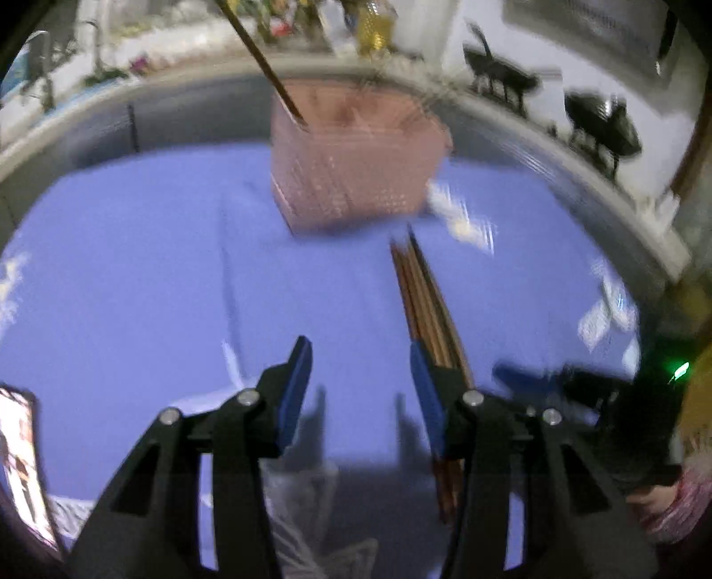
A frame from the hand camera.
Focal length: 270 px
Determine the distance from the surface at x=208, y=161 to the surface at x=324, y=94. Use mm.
about 191 millimeters
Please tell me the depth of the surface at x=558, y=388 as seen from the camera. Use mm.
about 156 millimeters
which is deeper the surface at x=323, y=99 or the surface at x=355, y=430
the surface at x=323, y=99
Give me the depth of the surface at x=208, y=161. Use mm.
about 308 millimeters
